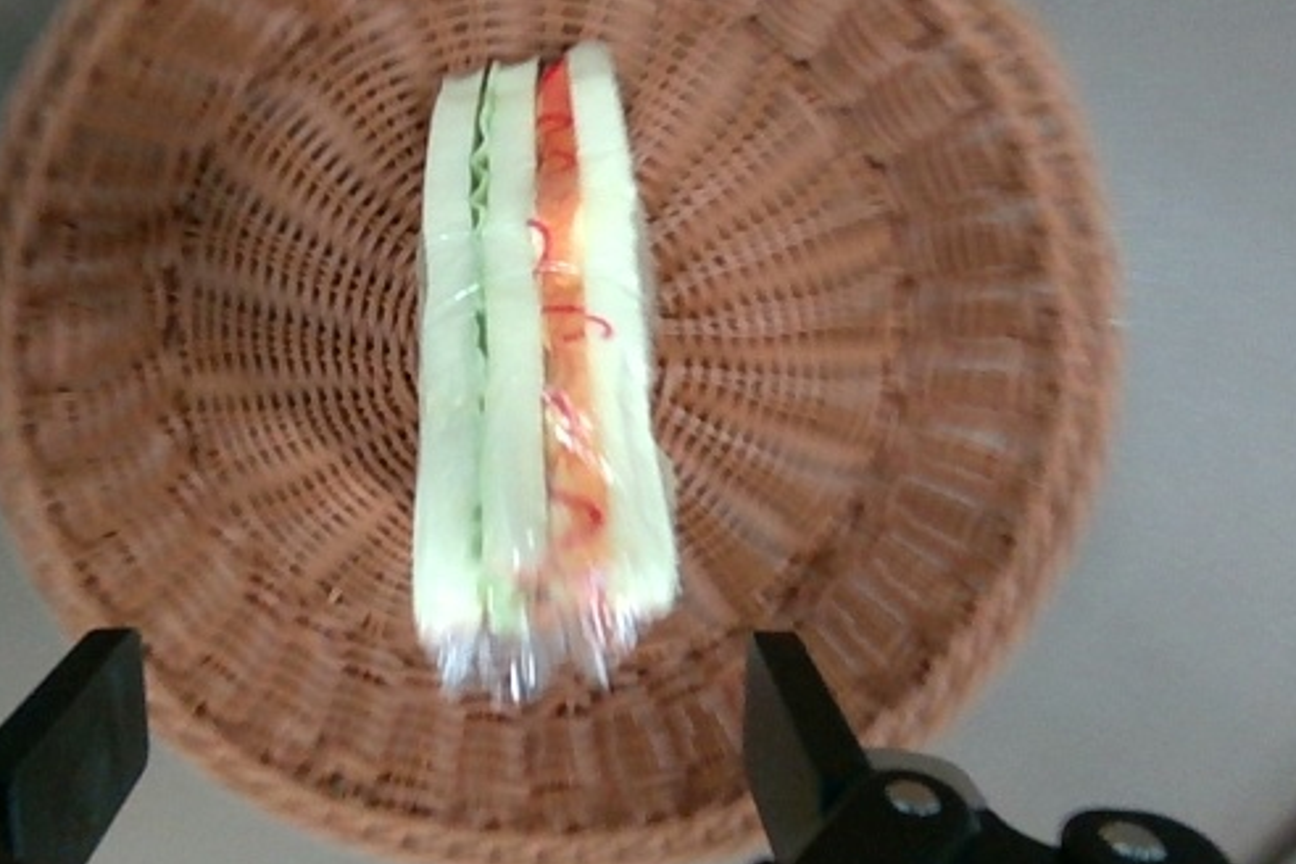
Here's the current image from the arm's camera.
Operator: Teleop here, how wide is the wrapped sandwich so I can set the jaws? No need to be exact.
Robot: A grasp on the wrapped sandwich requires a jaw opening of about 2 inches.
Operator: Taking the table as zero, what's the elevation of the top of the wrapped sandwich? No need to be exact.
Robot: The top of the wrapped sandwich is 5 inches above the table.
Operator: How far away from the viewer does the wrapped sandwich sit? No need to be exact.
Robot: The picture puts the wrapped sandwich at a depth of 8 inches.
